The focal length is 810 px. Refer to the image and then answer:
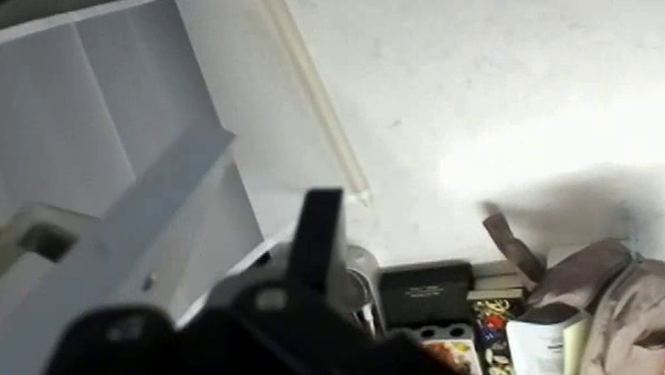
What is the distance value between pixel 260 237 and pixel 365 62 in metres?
0.265

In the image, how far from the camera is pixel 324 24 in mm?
859

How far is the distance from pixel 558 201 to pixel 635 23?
0.221 meters

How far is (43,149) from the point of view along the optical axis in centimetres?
66.8

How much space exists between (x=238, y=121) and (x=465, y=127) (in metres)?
0.261

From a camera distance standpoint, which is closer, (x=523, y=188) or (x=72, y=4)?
(x=72, y=4)

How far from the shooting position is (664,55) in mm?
796

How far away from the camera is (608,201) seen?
0.889 meters

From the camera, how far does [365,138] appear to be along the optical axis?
918mm

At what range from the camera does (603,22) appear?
31.20 inches

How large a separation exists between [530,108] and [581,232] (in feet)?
0.546

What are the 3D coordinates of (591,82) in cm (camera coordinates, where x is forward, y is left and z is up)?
(82.6, -27.2, 11.0)

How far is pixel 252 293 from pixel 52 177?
594 mm

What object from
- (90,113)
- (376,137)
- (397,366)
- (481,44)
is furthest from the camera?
(376,137)

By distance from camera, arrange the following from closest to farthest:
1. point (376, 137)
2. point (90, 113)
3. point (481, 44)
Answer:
point (90, 113) → point (481, 44) → point (376, 137)

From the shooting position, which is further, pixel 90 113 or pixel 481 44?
pixel 481 44

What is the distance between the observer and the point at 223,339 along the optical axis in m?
0.117

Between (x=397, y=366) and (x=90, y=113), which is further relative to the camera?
(x=90, y=113)

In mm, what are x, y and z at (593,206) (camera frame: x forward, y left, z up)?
(896, -295, -21)

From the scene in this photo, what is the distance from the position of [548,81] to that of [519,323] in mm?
265

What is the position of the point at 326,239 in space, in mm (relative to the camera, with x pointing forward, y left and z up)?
(136, 1, -9)

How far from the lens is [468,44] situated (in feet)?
2.739

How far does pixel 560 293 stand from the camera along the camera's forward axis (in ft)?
2.706
